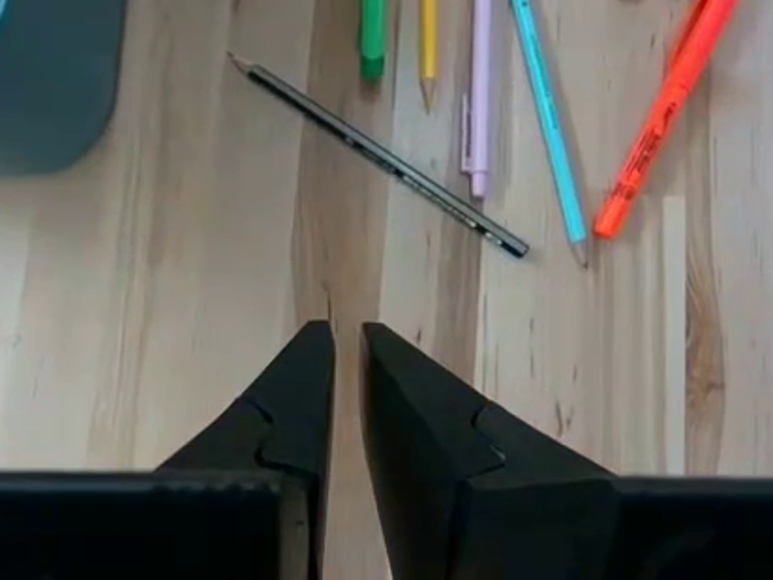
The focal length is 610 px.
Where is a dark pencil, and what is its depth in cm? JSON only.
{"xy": [342, 130], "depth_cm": 29.3}
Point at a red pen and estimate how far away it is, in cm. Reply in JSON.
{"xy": [710, 17], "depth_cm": 26.9}
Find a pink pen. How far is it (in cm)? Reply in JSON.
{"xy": [475, 104], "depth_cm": 28.6}
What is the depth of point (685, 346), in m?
0.263
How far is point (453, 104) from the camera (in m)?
0.291
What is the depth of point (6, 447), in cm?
29.8
